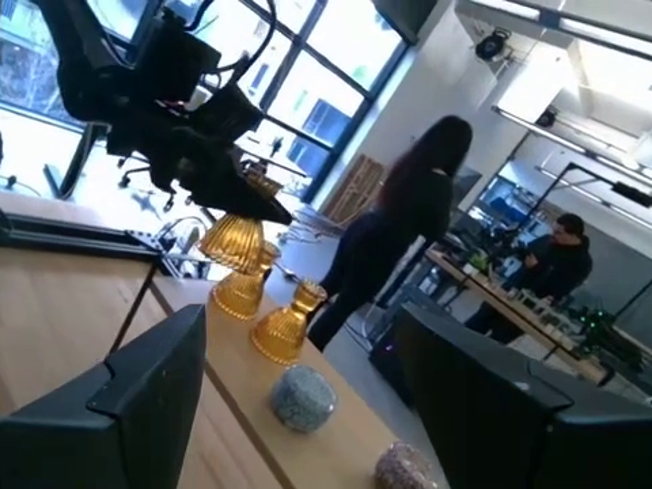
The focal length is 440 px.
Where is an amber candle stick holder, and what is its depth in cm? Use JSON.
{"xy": [279, 332], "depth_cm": 52.0}
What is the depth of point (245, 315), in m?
0.562
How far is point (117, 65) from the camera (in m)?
0.441
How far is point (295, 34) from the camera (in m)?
4.515
